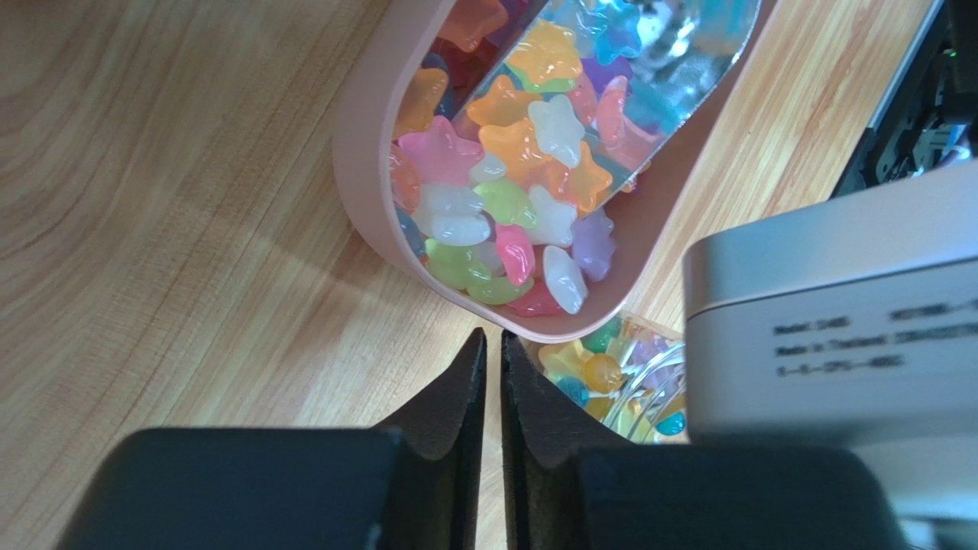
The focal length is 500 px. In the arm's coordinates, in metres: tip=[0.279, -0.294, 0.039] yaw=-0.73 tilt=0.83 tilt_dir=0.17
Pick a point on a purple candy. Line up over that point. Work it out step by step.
Purple candy: pixel (602, 73)
Going straight down, the gripper lands at: (442, 313)
Error right in the picture ≈ 0.033 m
Error up in the picture ≈ 0.078 m
Picture right, in the arm's axes = (cos(yaw), sin(yaw)) = (cos(-0.73), sin(-0.73)) = (0.745, -0.667)
Picture up, in the arm's axes = (-sin(yaw), cos(yaw)) = (0.667, 0.745)
Move = error right · picture right + error up · picture up = 0.033 · (0.745, -0.667) + 0.078 · (0.667, 0.745) = (0.077, 0.036) m
Goal = tip + move = (0.279, -0.294) + (0.077, 0.036) = (0.356, -0.258) m
Length of the move = √(0.077² + 0.036²) = 0.085 m
Lined up already (within 0.02 m)? 0.085 ≥ 0.02, so no
